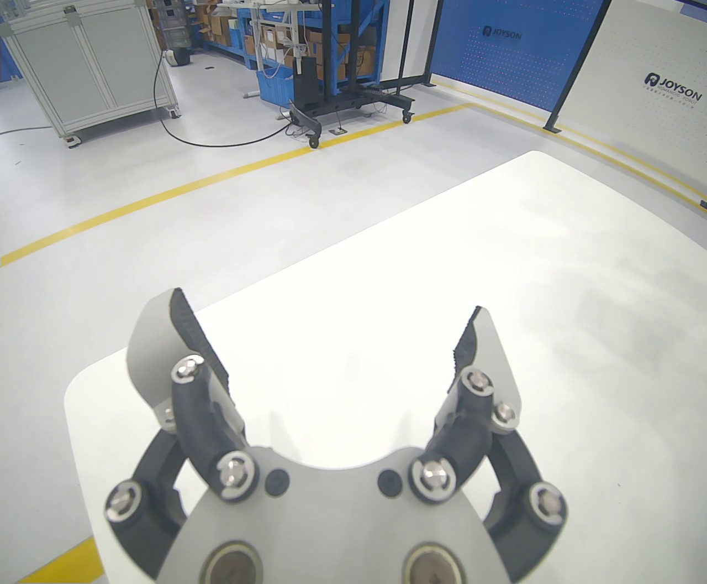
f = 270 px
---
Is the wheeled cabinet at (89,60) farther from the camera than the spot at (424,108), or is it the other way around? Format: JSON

{"result": "spot at (424,108)"}

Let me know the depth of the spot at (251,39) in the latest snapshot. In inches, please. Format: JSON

{"result_in": 118.4}

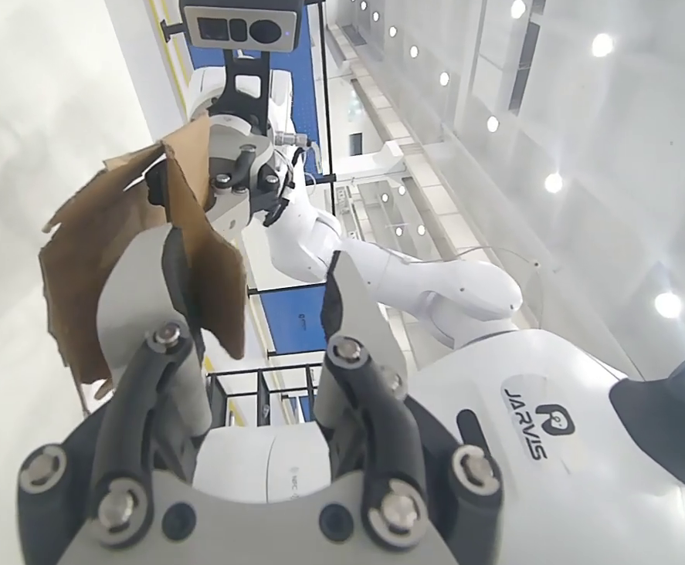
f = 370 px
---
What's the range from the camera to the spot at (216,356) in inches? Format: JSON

{"result_in": 114.8}

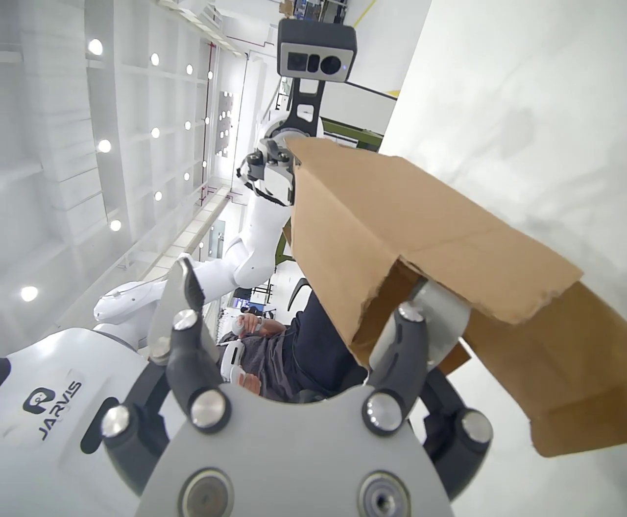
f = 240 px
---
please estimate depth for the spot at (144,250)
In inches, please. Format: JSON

{"result_in": 223.2}

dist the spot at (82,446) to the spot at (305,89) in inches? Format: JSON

{"result_in": 19.8}

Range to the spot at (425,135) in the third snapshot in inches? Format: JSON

{"result_in": 14.7}

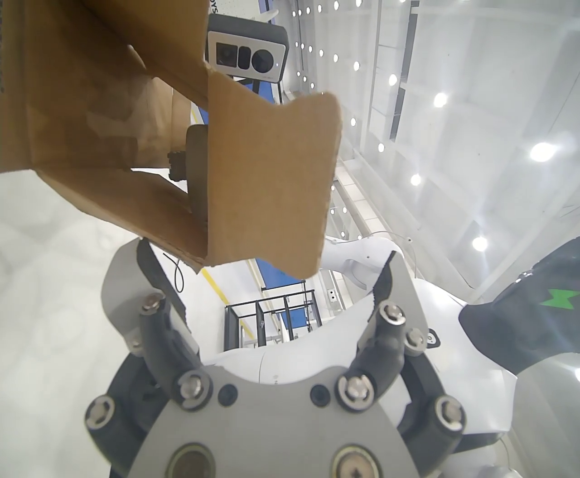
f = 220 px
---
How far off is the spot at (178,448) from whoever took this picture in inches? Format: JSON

{"result_in": 1.8}

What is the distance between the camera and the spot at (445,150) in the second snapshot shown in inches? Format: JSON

{"result_in": 244.1}

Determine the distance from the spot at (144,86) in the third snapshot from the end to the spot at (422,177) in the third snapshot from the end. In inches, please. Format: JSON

{"result_in": 201.3}

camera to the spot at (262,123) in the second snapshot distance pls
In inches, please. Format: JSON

{"result_in": 11.1}

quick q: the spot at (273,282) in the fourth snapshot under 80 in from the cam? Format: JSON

{"result": false}

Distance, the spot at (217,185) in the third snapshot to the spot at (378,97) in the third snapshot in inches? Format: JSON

{"result_in": 264.4}

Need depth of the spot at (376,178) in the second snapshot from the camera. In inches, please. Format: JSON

{"result_in": 263.9}

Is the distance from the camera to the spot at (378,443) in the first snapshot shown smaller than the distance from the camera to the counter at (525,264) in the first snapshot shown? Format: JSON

{"result": true}

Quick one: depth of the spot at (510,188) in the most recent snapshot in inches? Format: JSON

{"result_in": 112.4}

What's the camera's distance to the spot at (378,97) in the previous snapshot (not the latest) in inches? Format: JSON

{"result_in": 54.0}

